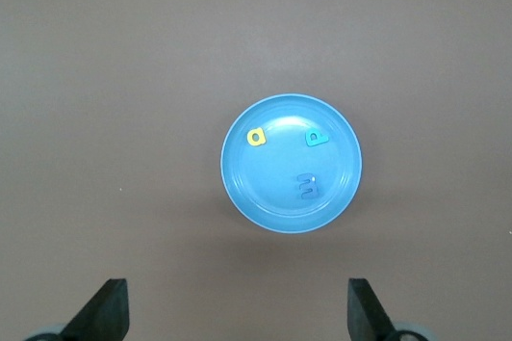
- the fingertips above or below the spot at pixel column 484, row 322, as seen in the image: above
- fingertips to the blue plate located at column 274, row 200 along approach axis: 37.9 cm
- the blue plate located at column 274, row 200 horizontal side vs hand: right
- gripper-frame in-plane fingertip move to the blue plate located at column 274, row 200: 2.7 cm to the right / 5.2 cm down
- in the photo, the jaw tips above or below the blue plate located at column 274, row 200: below
